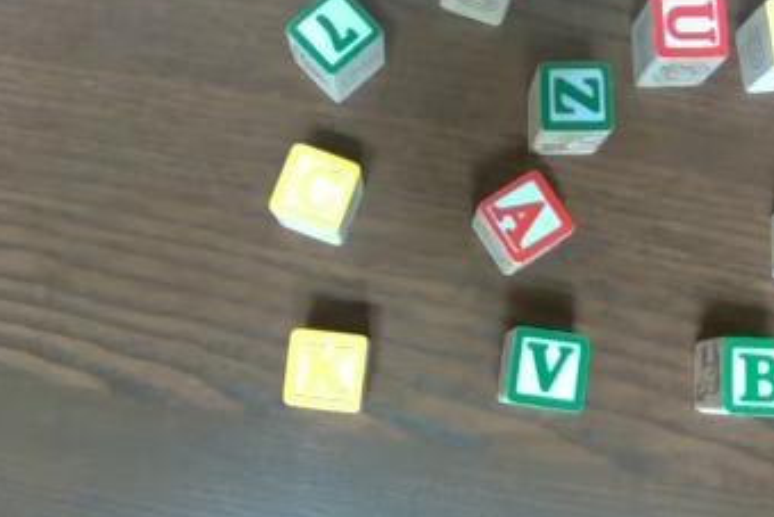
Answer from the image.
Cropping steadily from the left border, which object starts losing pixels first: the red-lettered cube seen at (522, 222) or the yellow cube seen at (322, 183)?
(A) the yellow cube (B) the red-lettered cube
A
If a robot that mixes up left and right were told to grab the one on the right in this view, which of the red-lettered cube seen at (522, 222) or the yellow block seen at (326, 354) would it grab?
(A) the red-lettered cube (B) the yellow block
B
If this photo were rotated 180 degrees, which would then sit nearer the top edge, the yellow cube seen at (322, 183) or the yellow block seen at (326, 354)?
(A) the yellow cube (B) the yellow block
B
